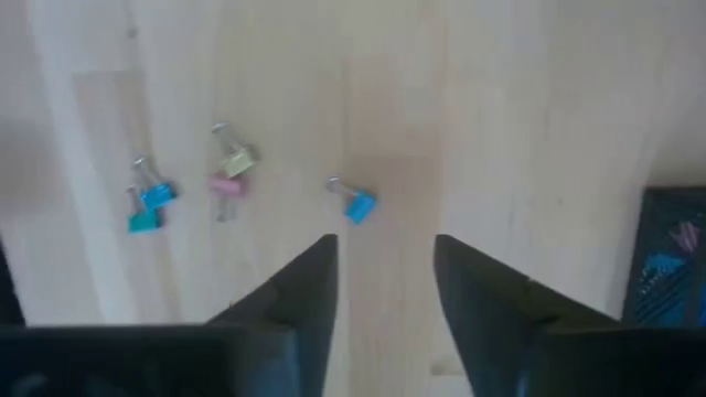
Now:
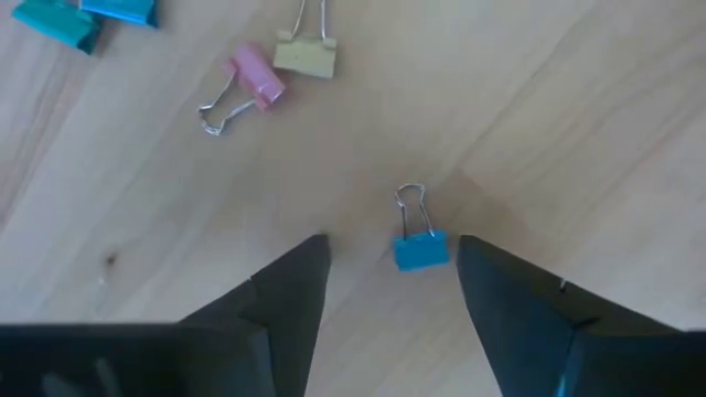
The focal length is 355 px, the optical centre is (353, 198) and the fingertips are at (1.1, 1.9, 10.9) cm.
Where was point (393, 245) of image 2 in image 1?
[346, 213]
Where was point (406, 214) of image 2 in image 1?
[341, 196]
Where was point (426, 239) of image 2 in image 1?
[357, 199]
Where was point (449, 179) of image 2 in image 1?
[344, 165]
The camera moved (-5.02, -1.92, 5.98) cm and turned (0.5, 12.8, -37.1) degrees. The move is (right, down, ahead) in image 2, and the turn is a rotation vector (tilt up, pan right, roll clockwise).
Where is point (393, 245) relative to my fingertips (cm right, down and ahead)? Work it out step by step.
Same point in image 1: (346, 213)
Lens distortion: small
With the camera's turn undone = (346, 213) rotated by (-0.5, -12.8, 37.1) degrees = (262, 184)
Disparity in x = 262 - 393 = -131 px
Pixels from centre = 262 - 353 = -91 px
Depth = (focal length * move right - pixels from centre * move ahead) / disparity = (355 * (-5.02) - (-91) * 5.98) / (-131) = (-1782.1 - (-544.18)) / (-131) = -1237.92 / (-131) = 9.4 cm
Right of the camera = (x - centre x) * depth / focal length = (393 - 353) * 9.4 / 355 = 1.1 cm
Down from the camera = (y - centre y) * depth / focal length = (245 - 198) * 9.4 / 355 = 1.2 cm
From the fingertips = (right, down, depth) - fingertips = (1.1, 1.2, 9.4) - (1.1, 1.9, 10.9) = (0.0, -0.7, -1.5) cm
Is that point where the fingertips would close? maybe
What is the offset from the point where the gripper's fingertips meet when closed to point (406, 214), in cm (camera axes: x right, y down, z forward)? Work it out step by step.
Same point in image 1: (341, 196)
Lens distortion: small
With the camera's turn undone = (341, 196) rotated by (-0.5, -12.8, 37.1) degrees = (268, 166)
Disparity in x = 268 - 406 = -138 px
Pixels from centre = 268 - 353 = -85 px
Depth = (focal length * move right - pixels from centre * move ahead) / disparity = (355 * (-5.02) - (-85) * 5.98) / (-138) = (-1782.1 - (-508.3)) / (-138) = -1273.8 / (-138) = 9.2 cm
Right of the camera = (x - centre x) * depth / focal length = (406 - 353) * 9.2 / 355 = 1.4 cm
Down from the camera = (y - centre y) * depth / focal length = (214 - 198) * 9.2 / 355 = 0.4 cm
From the fingertips = (right, down, depth) - fingertips = (1.4, 0.4, 9.2) - (1.1, 1.9, 10.9) = (0.3, -1.5, -1.7) cm
Is that point where the fingertips would close? no
